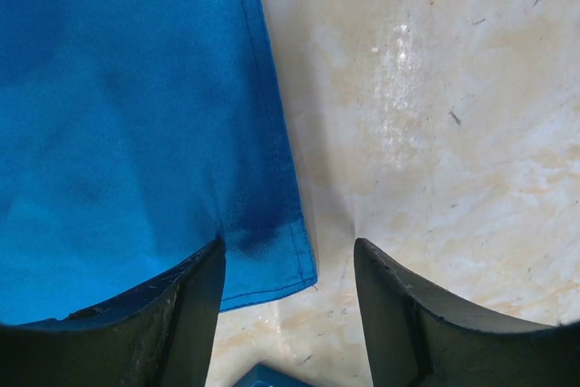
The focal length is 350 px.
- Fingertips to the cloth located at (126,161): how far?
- Something like 3 inches.
